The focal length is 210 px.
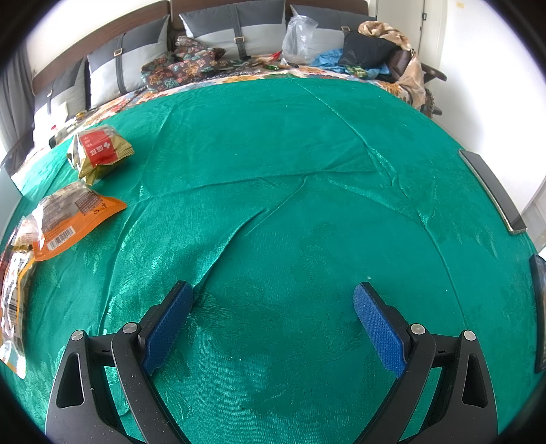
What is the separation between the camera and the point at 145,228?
0.149 metres

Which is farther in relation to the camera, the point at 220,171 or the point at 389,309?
the point at 220,171

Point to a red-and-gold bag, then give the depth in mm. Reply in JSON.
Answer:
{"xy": [99, 150], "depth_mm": 169}

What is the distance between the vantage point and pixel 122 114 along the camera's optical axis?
1.149 ft

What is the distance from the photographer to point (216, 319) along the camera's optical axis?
10.9cm

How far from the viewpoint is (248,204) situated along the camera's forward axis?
0.160 meters

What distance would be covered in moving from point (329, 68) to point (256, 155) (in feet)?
3.250

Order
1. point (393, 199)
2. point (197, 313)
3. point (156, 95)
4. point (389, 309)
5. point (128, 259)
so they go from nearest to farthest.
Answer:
point (389, 309)
point (197, 313)
point (128, 259)
point (393, 199)
point (156, 95)

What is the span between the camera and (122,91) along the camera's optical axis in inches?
30.88

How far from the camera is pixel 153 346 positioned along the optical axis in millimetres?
62

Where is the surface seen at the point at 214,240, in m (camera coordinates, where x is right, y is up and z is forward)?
(-0.038, -0.009, 0.141)

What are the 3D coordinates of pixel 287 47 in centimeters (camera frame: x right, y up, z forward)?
(8.8, 95.1, 81.9)

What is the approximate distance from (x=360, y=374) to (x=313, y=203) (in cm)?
12.3

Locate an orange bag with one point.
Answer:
(71, 215)

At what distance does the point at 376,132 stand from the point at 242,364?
0.953 feet

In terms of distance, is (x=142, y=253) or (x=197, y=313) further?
(x=142, y=253)

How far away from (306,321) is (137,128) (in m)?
0.367

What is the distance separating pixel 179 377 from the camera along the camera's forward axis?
87mm

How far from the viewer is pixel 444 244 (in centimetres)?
13.3
